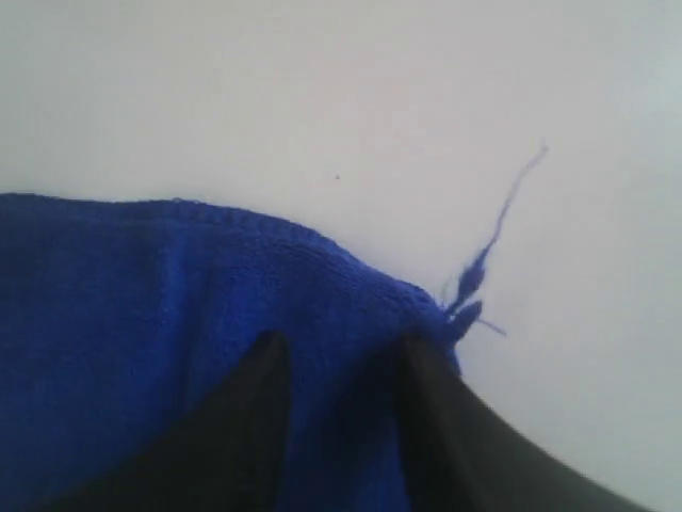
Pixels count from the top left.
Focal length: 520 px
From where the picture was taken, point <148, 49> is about 6.4 inches away.
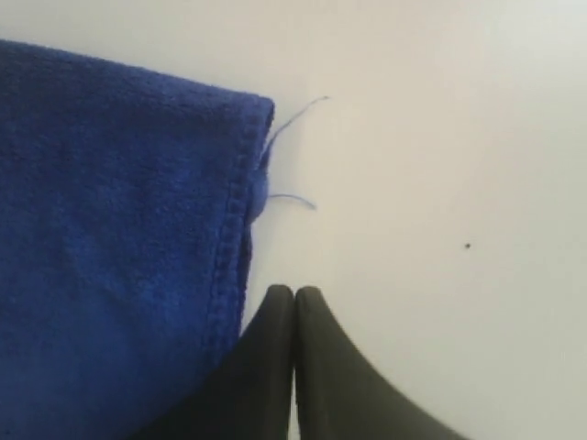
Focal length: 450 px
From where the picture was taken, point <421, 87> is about 6.2 inches away.
